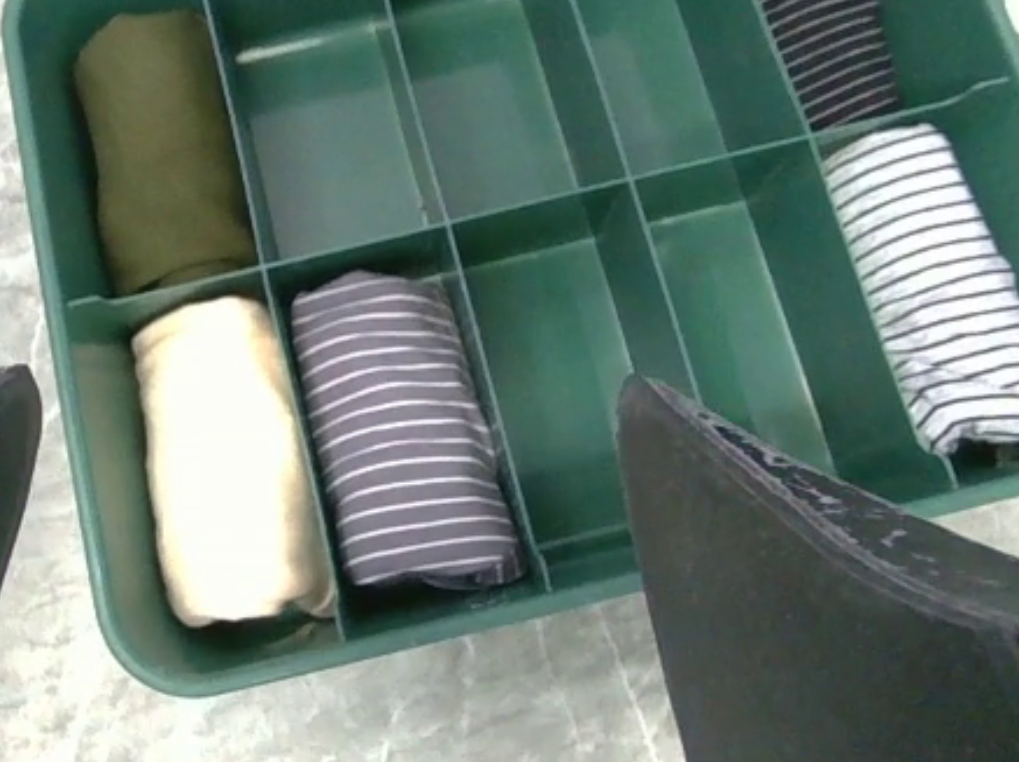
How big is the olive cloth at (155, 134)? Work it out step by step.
Real size ~ 9.6 cm
Opposite edges: (131, 15), (186, 279)
Size in pixels = sqrt((186 - 131)**2 + (279 - 15)**2) = 270 px
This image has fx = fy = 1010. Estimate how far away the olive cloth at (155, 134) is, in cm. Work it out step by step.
Depth = focal length * real size / size in pixels = 1010 * 9.6 / 270 = 35.9 cm
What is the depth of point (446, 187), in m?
0.39
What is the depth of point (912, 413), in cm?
29.9
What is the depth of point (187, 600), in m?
0.31
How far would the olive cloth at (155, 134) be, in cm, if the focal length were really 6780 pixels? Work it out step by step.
Depth = focal length * real size / size in pixels = 6780 * 9.6 / 270 = 241.1 cm
